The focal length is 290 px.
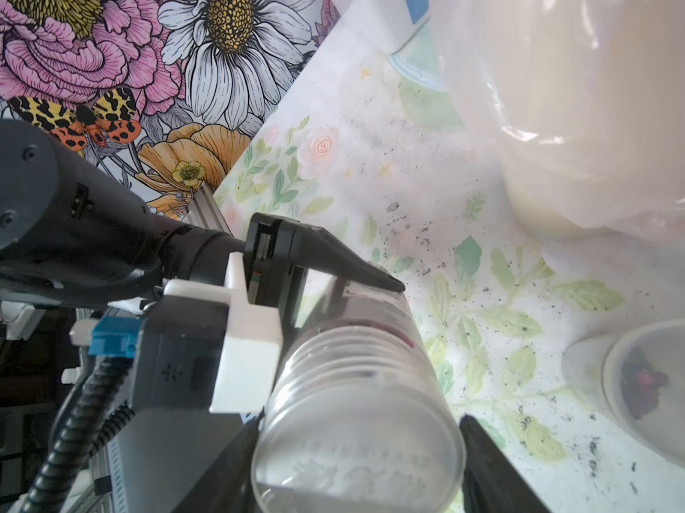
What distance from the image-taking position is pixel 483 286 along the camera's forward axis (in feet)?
1.03

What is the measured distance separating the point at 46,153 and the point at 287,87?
22.60 inches

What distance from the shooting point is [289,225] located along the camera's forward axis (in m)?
0.17

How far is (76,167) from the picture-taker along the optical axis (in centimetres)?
13.4

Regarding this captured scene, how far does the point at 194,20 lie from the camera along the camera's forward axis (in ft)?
1.59

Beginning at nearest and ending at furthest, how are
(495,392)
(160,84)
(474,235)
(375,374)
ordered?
1. (375,374)
2. (495,392)
3. (474,235)
4. (160,84)

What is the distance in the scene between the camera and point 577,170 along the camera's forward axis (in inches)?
4.69

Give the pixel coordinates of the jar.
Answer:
[354, 390]

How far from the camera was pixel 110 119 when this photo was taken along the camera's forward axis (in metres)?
0.51

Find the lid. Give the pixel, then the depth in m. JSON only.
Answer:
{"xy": [358, 458], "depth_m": 0.075}

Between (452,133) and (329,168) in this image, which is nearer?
(452,133)

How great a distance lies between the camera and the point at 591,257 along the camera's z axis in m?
0.27

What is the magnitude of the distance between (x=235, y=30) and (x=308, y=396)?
24.43 inches

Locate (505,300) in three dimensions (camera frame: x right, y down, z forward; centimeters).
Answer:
(17.6, 4.5, 29.8)

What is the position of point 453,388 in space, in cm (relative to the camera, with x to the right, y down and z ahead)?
(12.2, 13.5, 30.5)

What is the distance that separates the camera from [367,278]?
0.18 m

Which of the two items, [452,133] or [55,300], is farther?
[452,133]

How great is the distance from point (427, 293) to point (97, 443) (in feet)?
1.01

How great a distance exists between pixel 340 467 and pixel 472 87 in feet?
0.47
